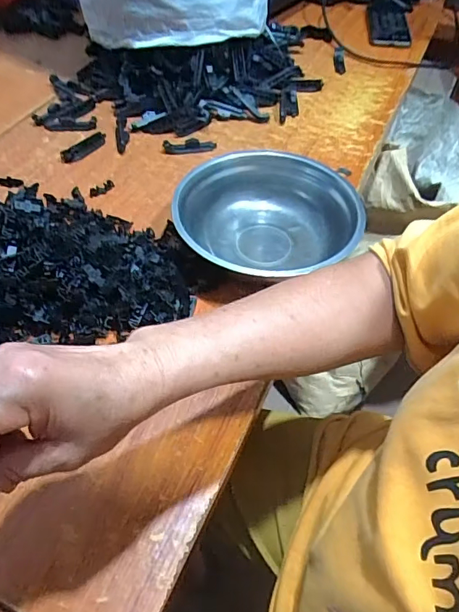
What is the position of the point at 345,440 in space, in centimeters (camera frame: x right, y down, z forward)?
(11.7, 13.4, 46.9)

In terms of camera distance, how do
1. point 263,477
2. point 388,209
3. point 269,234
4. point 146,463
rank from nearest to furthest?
point 146,463 → point 263,477 → point 269,234 → point 388,209

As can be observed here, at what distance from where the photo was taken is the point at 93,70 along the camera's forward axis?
79.1 cm

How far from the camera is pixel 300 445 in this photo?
0.49 meters

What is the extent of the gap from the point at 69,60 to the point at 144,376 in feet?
2.65

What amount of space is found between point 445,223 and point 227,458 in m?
0.25

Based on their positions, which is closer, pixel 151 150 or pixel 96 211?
pixel 96 211

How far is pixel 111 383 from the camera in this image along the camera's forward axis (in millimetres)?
253

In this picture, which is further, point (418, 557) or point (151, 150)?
point (151, 150)

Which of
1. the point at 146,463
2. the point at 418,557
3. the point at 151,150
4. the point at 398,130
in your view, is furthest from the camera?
the point at 398,130

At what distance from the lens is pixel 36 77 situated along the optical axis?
2.625ft

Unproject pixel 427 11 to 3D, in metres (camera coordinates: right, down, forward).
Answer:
(0.464, -0.691, 1.098)

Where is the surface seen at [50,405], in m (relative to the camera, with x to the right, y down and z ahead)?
(-0.087, 0.048, 0.227)

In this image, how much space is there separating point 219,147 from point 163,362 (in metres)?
0.50

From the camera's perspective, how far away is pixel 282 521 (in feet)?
1.52

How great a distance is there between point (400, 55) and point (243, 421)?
0.84 m

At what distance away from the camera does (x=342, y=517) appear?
34.1cm

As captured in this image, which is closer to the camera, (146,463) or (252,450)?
(146,463)

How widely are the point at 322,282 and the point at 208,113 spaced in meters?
0.47

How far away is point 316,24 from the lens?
3.346ft

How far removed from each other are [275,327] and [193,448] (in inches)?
5.90

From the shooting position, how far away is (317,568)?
32.7 cm

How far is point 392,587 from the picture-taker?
237 mm
